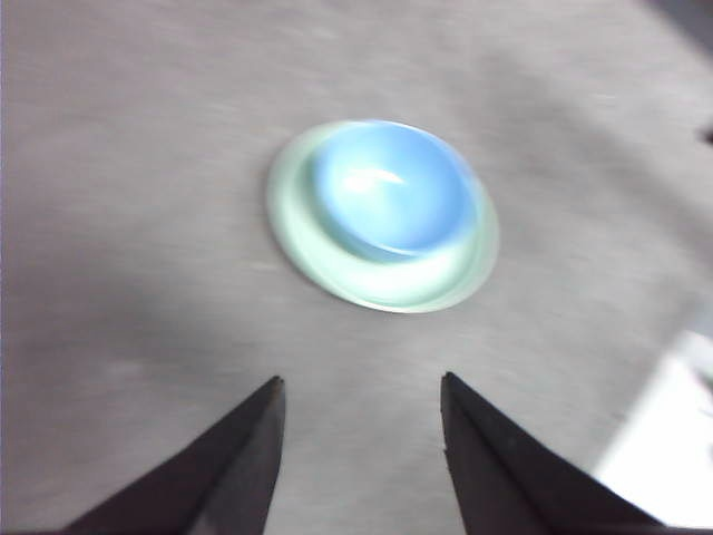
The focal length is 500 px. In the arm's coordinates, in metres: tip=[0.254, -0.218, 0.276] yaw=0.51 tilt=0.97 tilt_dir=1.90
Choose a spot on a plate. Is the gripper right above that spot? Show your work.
Plate: at (292, 217)
Where the gripper would land: (273, 527)
Gap right in the image ≈ -0.008 m, ignoring height (the point only appears right of the landing spot because of the viewpoint)
Gap up in the image ≈ 0.231 m
Image right, in the arm's axes = (cos(yaw), sin(yaw)) = (cos(0.51), sin(0.51)) = (0.873, 0.488)
Image up, in the arm's axes = (-sin(yaw), cos(yaw)) = (-0.488, 0.873)
Move = gap right * image right + gap up * image up = -0.008 * (0.873, 0.488) + 0.231 * (-0.488, 0.873) = (-0.120, 0.198) m
Target = tip + move = (0.254, -0.218) + (-0.120, 0.198) = (0.134, -0.020) m
Length of the move = sqrt((-0.120)^2 + 0.198^2) = 0.232 m
Lined up (within 0.02 m)? 0.232 >= 0.02, so no
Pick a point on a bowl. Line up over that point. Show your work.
Bowl: at (390, 184)
Where the gripper would land: (273, 527)
Gap right in the image ≈ 0.083 m
Gap up in the image ≈ 0.293 m
Image right, in the arm's axes = (cos(yaw), sin(yaw)) = (cos(0.51), sin(0.51)) = (0.873, 0.488)
Image up, in the arm's axes = (-sin(yaw), cos(yaw)) = (-0.488, 0.873)
Move = gap right * image right + gap up * image up = 0.083 * (0.873, 0.488) + 0.293 * (-0.488, 0.873) = (-0.071, 0.296) m
Target = tip + move = (0.254, -0.218) + (-0.071, 0.296) = (0.183, 0.078) m
Length of the move = sqrt((-0.071)^2 + 0.296^2) = 0.304 m
Already lined up (within 0.02 m)? 0.304 >= 0.02, so no
